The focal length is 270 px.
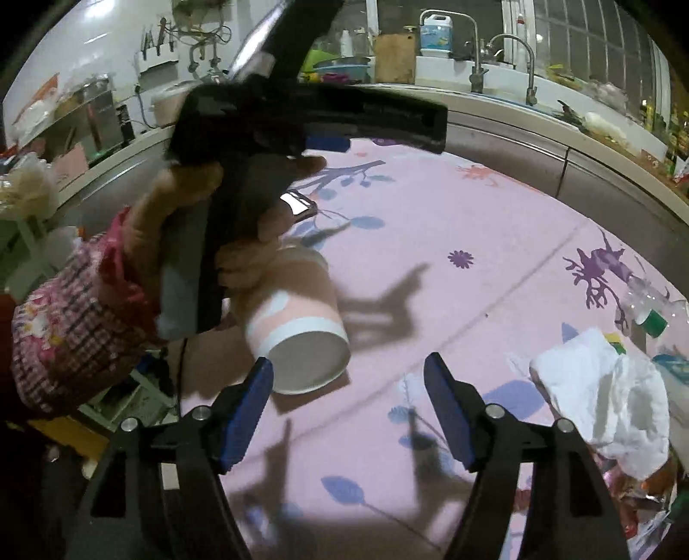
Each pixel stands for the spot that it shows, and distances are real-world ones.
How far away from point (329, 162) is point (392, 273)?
332 mm

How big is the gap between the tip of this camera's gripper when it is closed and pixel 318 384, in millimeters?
38

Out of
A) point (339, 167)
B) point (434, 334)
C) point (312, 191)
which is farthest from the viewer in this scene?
point (339, 167)

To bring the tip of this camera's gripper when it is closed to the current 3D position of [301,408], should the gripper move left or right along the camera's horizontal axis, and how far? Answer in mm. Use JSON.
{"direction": "left", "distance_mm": 30}

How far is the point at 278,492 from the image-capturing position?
0.402 feet

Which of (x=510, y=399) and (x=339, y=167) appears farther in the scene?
(x=339, y=167)

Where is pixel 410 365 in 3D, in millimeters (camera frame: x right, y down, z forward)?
(43, 48, 171)

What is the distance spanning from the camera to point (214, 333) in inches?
8.34

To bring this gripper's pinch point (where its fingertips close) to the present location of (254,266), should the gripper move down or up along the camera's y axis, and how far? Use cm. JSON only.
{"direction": "up", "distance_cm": 5.2}

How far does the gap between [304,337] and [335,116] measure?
103mm

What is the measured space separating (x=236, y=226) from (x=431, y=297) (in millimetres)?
155

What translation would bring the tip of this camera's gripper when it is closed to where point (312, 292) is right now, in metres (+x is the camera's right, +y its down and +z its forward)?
(-0.019, -0.038, 0.013)

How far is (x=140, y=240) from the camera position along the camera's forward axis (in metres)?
0.099

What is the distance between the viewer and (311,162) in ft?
0.461

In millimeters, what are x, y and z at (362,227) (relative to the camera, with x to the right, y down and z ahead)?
(18, -74, 286)

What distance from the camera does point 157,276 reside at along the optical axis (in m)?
0.119

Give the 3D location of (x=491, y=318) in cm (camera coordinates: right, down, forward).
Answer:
(11.3, 1.8, 18.5)

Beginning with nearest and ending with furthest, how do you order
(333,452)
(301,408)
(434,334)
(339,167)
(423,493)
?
(423,493) → (333,452) → (301,408) → (434,334) → (339,167)

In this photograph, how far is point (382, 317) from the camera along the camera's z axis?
0.201 m

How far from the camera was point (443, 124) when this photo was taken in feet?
0.328

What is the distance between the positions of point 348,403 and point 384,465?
4.7 centimetres

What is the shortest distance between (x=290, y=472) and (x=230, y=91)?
0.196 meters

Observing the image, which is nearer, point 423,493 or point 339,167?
point 423,493

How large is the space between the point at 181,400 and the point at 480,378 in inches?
8.79

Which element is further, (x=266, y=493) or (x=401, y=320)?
(x=401, y=320)

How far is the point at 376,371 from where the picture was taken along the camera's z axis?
0.172 metres

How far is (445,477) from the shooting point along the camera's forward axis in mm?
118
